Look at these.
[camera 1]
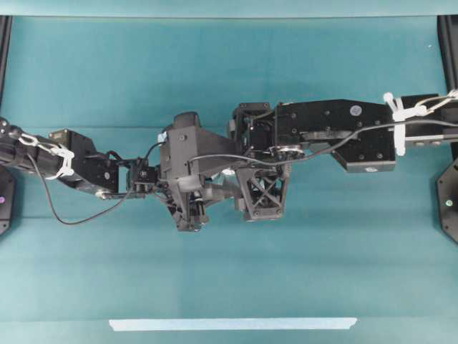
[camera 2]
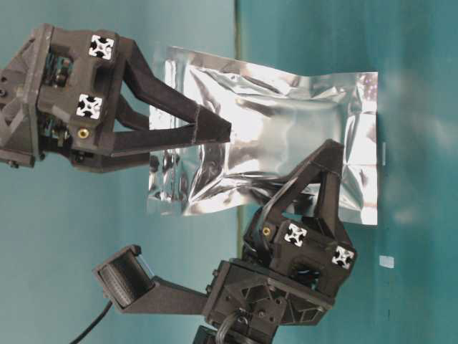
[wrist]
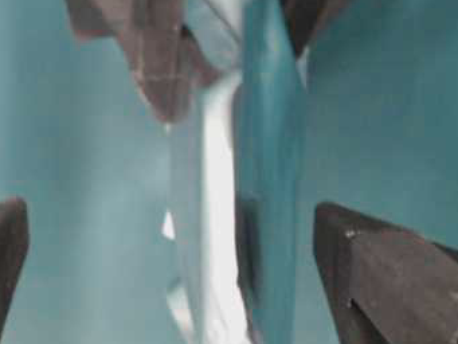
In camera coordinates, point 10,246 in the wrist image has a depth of 14.2cm.
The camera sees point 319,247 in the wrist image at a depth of 15.4cm.
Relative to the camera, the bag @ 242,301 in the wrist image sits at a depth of 16.5cm.
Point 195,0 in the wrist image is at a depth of 19.8cm.
